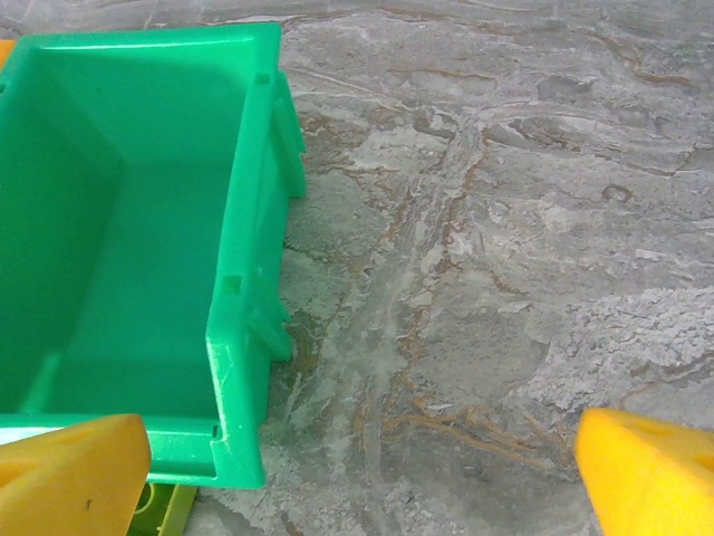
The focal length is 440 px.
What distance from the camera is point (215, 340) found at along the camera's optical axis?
0.126 metres

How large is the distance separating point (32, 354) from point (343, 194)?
0.533 feet

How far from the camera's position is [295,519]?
0.567ft

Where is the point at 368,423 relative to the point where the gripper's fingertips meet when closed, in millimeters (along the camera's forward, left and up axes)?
(93, -3, -31)

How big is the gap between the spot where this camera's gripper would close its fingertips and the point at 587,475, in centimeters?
4.8

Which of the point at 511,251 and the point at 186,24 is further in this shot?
the point at 186,24

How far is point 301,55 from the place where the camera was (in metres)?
0.291

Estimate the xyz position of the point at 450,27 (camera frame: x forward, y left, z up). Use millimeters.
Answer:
(291, -62, 162)

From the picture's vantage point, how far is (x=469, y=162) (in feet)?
0.792

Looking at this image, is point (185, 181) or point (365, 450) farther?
point (185, 181)

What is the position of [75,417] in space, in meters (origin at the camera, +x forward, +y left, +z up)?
(0.153, 0.100, -0.053)

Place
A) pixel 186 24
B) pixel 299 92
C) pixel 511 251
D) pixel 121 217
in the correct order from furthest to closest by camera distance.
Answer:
pixel 186 24 > pixel 299 92 > pixel 121 217 > pixel 511 251

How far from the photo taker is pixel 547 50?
0.898 feet

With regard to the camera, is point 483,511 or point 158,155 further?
point 158,155

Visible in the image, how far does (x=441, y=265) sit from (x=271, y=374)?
0.096 metres

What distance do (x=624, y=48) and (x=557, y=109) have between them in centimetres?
6.9

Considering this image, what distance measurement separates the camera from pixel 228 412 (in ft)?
0.448

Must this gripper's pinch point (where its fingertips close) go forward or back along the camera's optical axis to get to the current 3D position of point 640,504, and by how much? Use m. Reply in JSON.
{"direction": "back", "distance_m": 0.019}

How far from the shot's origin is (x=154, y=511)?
0.160m

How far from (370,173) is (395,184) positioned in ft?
0.052

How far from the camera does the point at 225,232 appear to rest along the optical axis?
14.1cm

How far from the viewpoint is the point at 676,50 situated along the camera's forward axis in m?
0.265

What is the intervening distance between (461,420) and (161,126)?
20.7cm

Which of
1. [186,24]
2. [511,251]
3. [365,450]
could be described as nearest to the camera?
[365,450]

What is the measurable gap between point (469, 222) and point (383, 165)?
59mm

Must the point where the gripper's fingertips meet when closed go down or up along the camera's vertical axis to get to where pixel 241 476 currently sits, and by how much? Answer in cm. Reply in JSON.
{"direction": "down", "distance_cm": 3.6}

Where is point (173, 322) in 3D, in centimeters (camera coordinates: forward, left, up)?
(21.0, 9.0, -2.6)
